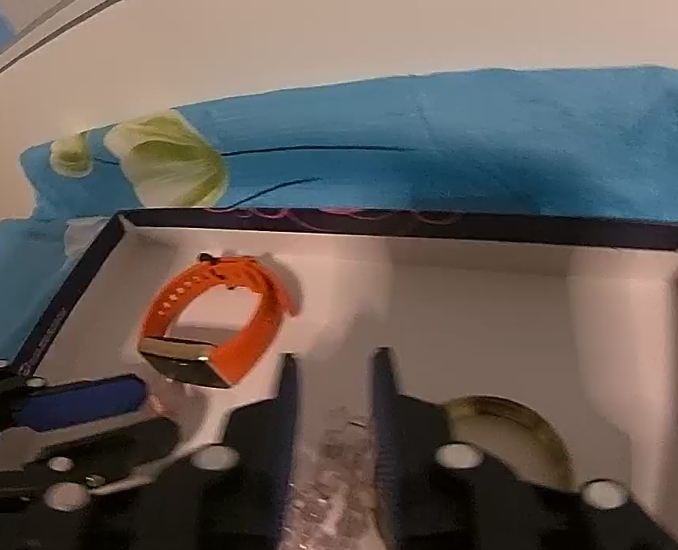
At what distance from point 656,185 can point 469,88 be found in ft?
0.320

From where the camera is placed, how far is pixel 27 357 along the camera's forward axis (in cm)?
22.2

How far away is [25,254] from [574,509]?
433mm

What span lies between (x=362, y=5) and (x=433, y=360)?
0.541 ft

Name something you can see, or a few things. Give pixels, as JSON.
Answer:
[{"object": "orange smart band", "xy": [251, 327]}, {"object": "clear bead bracelet", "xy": [330, 499]}, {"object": "mottled yellow bangle", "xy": [526, 421]}]

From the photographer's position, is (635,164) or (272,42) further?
(272,42)

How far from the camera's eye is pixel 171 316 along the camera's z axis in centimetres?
22.5

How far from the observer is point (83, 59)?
0.309m

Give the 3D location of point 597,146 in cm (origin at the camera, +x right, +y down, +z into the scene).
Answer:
(11.2, -5.4, 18.1)

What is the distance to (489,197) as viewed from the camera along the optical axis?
8.69 inches

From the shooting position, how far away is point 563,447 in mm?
127

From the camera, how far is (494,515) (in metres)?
0.063

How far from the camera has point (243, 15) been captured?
9.17 inches

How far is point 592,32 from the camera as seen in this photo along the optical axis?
16.8 cm

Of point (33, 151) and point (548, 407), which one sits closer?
point (548, 407)

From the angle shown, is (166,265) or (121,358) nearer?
(121,358)

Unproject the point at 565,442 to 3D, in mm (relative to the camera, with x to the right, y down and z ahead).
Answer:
(71, 53, 133)

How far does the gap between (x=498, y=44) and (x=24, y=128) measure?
489mm
